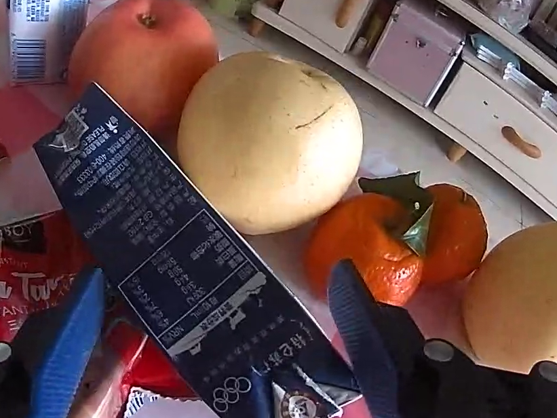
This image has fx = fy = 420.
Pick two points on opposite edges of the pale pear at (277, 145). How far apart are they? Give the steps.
Real size: about 7.5 cm
Opposite edges: (212, 67), (329, 208)
Apparent size = sqrt((329 - 212)^2 + (208 - 67)^2) = 183 px
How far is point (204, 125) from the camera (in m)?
0.165
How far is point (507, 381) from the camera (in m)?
0.062
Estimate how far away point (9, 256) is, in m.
0.134
